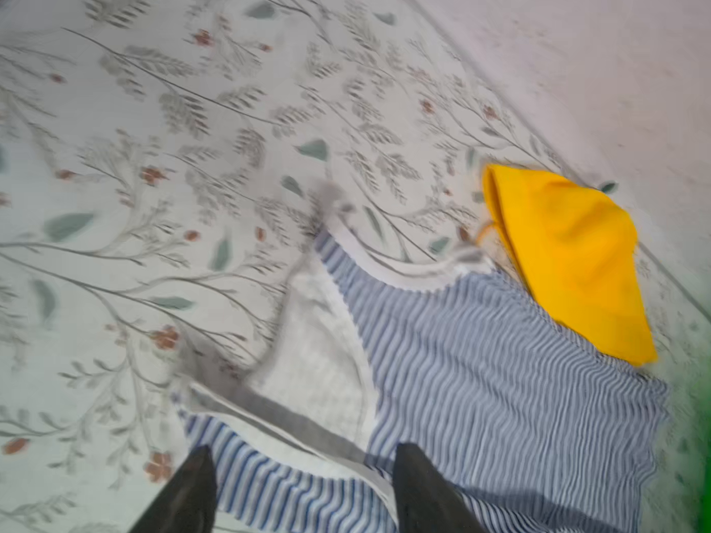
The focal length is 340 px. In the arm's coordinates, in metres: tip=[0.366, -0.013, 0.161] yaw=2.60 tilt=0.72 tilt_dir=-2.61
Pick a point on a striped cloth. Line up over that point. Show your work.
Striped cloth: at (531, 418)
Going straight down, the gripper lands at: (220, 381)
Gap right in the image: about 0.316 m
Gap up in the image: about -0.055 m
Image right, in the arm's axes = (cos(yaw), sin(yaw)) = (cos(2.60), sin(2.60)) = (-0.857, 0.516)
Image up, in the arm's axes = (-sin(yaw), cos(yaw)) = (-0.516, -0.857)
Move = gap right * image right + gap up * image up = 0.316 * (-0.857, 0.516) + (-0.055) * (-0.516, -0.857) = (-0.242, 0.210) m
New position = tip + move = (0.366, -0.013) + (-0.242, 0.210) = (0.124, 0.197) m
Distance to move = sqrt((-0.242)^2 + 0.210^2) = 0.320 m
Lined up already (within 0.02 m)? 0.320 >= 0.02, so no
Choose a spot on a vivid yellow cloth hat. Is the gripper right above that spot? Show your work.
Vivid yellow cloth hat: at (565, 230)
Going straight down, the gripper lands at: (220, 381)
Gap right in the image: about 0.363 m
Gap up in the image: about 0.130 m
Image right, in the arm's axes = (cos(yaw), sin(yaw)) = (cos(2.60), sin(2.60)) = (-0.857, 0.516)
Image up, in the arm's axes = (-sin(yaw), cos(yaw)) = (-0.516, -0.857)
Move = gap right * image right + gap up * image up = 0.363 * (-0.857, 0.516) + 0.130 * (-0.516, -0.857) = (-0.378, 0.076) m
New position = tip + move = (0.366, -0.013) + (-0.378, 0.076) = (-0.012, 0.063) m
Distance to move = sqrt((-0.378)^2 + 0.076^2) = 0.386 m
Lined up (within 0.02 m)? 0.386 >= 0.02, so no
